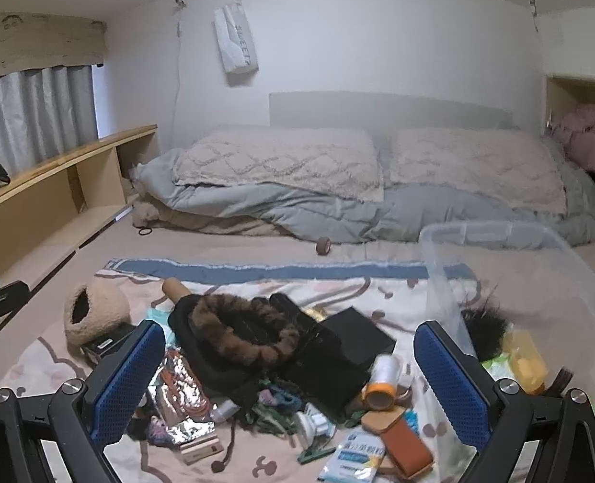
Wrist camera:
Q1. For the pillows seen at (279, 163) and point (254, 97), whose distance to the camera is larger?
A1. The more distant is point (254, 97).

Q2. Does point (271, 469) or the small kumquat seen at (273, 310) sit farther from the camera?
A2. I can't answer that: there isn't a small kumquat in the photo.

